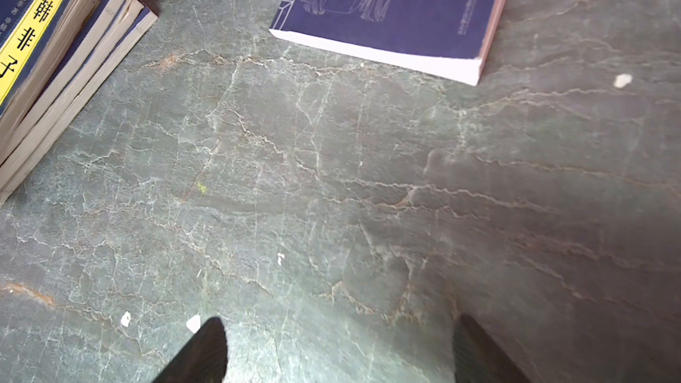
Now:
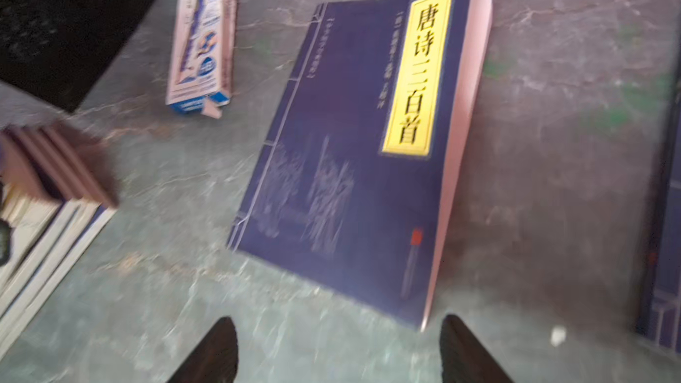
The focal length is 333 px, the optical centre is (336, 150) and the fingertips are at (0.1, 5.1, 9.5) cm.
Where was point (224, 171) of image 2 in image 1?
out of view
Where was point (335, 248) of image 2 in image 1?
[386, 12]
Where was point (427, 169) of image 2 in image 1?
out of view
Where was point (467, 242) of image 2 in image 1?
[527, 7]
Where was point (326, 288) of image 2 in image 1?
[374, 54]
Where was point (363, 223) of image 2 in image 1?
out of view
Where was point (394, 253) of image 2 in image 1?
[451, 1]
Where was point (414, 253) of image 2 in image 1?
out of view
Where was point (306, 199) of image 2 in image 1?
out of view
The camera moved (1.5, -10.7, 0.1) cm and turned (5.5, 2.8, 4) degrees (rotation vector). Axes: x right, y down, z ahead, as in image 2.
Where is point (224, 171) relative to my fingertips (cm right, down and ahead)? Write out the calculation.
In image 1: out of view, so can't triangulate
Depth by eye ~ 24.8 cm
Right of the camera ~ -8.3 cm
Down from the camera ~ 1.4 cm
From the fingertips = (right, down, depth) - fingertips = (-8.3, 1.4, 24.8) - (0.1, 5.1, 9.5) = (-8.4, -3.7, 15.3) cm
Between the fingers? no
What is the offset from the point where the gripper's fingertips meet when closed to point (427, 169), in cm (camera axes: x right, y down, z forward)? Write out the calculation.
In image 1: out of view, so can't triangulate
Depth by eye ~ 17.6 cm
Right of the camera = (x - centre x) * depth / focal length = (427 - 336) * 17.6 / 333 = 4.8 cm
Down from the camera = (y - centre y) * depth / focal length = (169 - 150) * 17.6 / 333 = 1.0 cm
From the fingertips = (right, down, depth) - fingertips = (4.8, 1.0, 17.6) - (0.1, 5.1, 9.5) = (4.7, -4.1, 8.1) cm
Between the fingers? no
